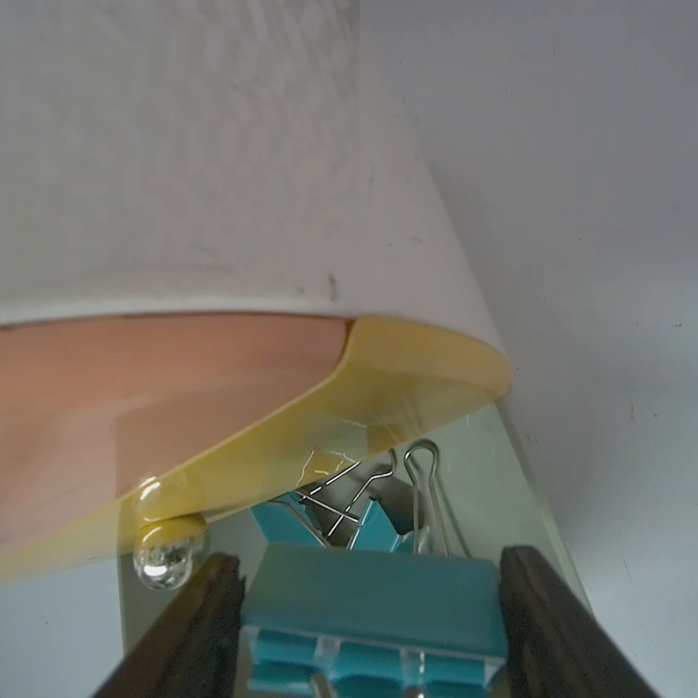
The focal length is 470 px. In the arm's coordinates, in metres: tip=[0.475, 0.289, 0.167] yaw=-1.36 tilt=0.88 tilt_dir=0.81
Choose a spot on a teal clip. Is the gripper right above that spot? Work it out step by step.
Teal clip: pixel (367, 614)
Going straight down, the gripper lands at: (353, 566)
Gap right in the picture ≈ 0.010 m
Gap up in the picture ≈ -0.003 m
Picture right, in the arm's axes = (cos(yaw), sin(yaw)) = (cos(-1.36), sin(-1.36)) = (0.209, -0.978)
Picture up, in the arm's axes = (-sin(yaw), cos(yaw)) = (0.978, 0.209)
Move = gap right · picture right + gap up · picture up = 0.010 · (0.209, -0.978) + (-0.003) · (0.978, 0.209) = (-0.001, -0.010) m
Target = tip + move = (0.475, 0.289) + (-0.001, -0.010) = (0.474, 0.279) m
Distance to move = √((-0.001)² + (-0.010)²) = 0.010 m
Lined up (within 0.02 m)? 0.010 < 0.02, so yes
